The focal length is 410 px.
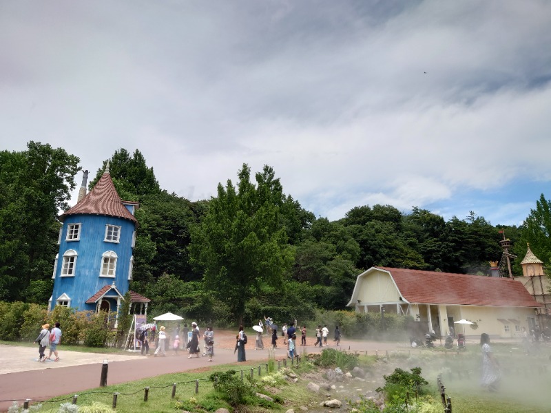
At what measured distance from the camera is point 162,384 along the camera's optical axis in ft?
42.1

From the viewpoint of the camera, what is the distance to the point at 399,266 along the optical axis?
54719 millimetres

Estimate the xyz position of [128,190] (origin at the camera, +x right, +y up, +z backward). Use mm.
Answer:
(-20465, 2253, -57250)

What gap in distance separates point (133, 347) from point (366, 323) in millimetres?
18923

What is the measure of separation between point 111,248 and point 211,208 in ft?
30.3

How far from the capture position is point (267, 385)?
1456 centimetres

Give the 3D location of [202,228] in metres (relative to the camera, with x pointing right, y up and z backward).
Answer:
(-6.89, -2.10, -38.62)

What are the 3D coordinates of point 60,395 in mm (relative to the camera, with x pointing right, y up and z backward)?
(-5670, -4980, -10836)

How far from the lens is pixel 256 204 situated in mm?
39688

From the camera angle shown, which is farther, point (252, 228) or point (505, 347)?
point (252, 228)

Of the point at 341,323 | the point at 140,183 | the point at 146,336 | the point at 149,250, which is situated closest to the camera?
the point at 146,336

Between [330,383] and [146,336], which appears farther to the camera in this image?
[146,336]

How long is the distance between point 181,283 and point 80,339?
17.5m

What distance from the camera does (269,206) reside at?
3809 cm

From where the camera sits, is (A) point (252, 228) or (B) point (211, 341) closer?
(B) point (211, 341)

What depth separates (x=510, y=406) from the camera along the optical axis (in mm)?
12492

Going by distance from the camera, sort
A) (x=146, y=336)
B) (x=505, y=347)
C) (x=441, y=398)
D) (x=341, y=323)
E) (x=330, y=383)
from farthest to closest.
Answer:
1. (x=341, y=323)
2. (x=505, y=347)
3. (x=146, y=336)
4. (x=330, y=383)
5. (x=441, y=398)

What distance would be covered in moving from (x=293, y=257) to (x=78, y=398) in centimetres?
2715

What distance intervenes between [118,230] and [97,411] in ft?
85.2

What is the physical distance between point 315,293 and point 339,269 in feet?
12.6

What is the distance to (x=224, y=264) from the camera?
115ft

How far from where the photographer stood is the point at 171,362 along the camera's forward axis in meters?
18.7

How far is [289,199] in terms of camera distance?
6391 cm
